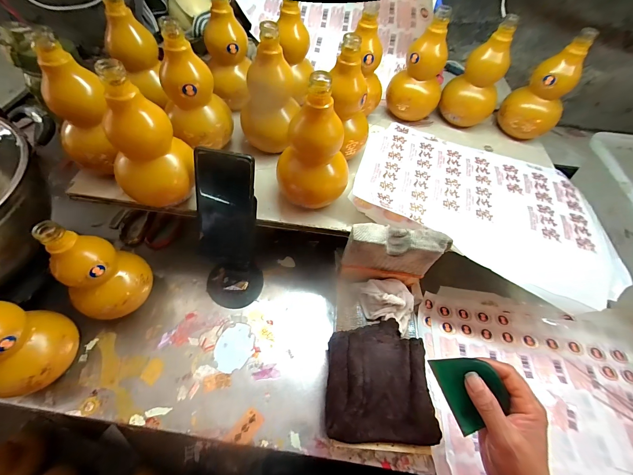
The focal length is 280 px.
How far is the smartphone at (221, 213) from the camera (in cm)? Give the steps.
Edge pixels: (223, 150), (229, 263)
Actual size across the view ~ 16.0 cm
Size in the image = sqrt((229 - 223)**2 + (263 - 150)**2) = 113 px
Depth = focal length * actual size / size in the image = 280 * 16.0 / 113 = 39.6 cm
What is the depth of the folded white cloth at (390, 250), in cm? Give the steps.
Edge pixels: (349, 233), (450, 249)
Actual size across the view ~ 14.8 cm
Size in the image = sqrt((450 - 349)**2 + (249 - 233)**2) = 102 px
Depth = focal length * actual size / size in the image = 280 * 14.8 / 102 = 40.6 cm
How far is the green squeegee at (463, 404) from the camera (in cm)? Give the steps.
Edge pixels: (436, 359), (472, 433)
Actual size across the view ~ 8.8 cm
Size in the image = sqrt((472 - 436)**2 + (433 - 359)**2) = 82 px
Depth = focal length * actual size / size in the image = 280 * 8.8 / 82 = 30.0 cm
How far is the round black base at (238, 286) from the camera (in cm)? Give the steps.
Edge pixels: (206, 286), (263, 286)
Actual size across the view ~ 9.7 cm
Size in the image = 263 - 206 = 57 px
Depth = focal length * actual size / size in the image = 280 * 9.7 / 57 = 47.6 cm
